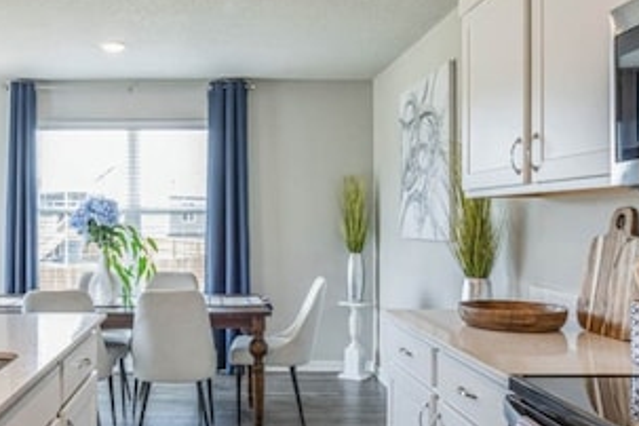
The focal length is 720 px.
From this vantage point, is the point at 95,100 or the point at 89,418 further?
the point at 95,100

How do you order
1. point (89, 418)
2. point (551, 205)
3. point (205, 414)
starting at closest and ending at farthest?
1. point (89, 418)
2. point (551, 205)
3. point (205, 414)

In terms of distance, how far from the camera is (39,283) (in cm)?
563

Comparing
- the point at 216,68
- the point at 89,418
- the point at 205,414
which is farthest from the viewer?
the point at 216,68

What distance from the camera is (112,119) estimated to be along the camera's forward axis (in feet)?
19.0

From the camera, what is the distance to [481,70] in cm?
277

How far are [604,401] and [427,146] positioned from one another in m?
3.20

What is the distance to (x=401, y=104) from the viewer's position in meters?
5.14

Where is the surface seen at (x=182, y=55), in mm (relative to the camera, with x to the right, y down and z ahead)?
(-966, -1090, 4970)

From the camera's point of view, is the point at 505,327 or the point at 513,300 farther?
the point at 513,300

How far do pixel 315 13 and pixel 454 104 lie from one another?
93 cm

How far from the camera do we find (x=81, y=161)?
19.0 feet

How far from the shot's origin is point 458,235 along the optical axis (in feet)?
12.1

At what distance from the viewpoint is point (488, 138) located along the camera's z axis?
2.71 m

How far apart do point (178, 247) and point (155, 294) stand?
227cm

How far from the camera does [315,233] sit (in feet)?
19.7

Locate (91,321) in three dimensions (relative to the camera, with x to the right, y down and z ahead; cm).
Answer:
(-84, 40, 255)

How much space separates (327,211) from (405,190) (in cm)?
110

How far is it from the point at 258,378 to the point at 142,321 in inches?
29.2

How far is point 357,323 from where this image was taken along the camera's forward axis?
5.71m

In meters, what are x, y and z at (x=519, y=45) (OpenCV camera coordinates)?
(0.61, -0.52, 2.46)

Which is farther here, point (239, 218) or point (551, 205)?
point (239, 218)

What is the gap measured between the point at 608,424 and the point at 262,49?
3.90m
